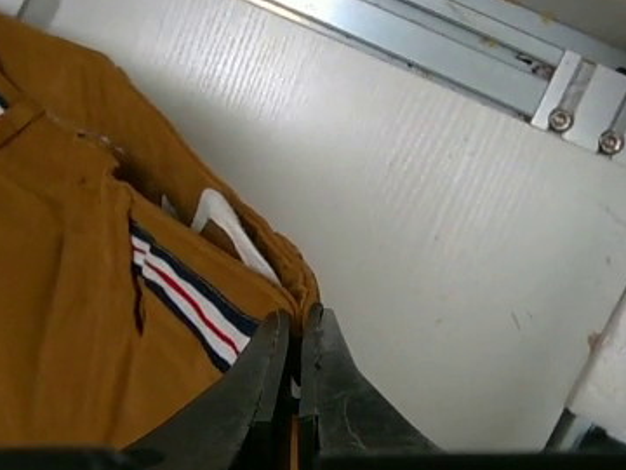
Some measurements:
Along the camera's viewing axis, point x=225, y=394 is 10 cm out.
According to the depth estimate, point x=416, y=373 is 38 cm from the camera.
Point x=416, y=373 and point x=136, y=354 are 15 cm apart.
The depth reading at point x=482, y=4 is 38 cm.
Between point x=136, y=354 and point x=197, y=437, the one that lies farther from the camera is point x=136, y=354.
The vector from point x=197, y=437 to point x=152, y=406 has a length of 28 cm.
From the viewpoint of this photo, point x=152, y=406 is 35 cm away.
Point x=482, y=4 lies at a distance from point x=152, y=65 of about 19 cm.
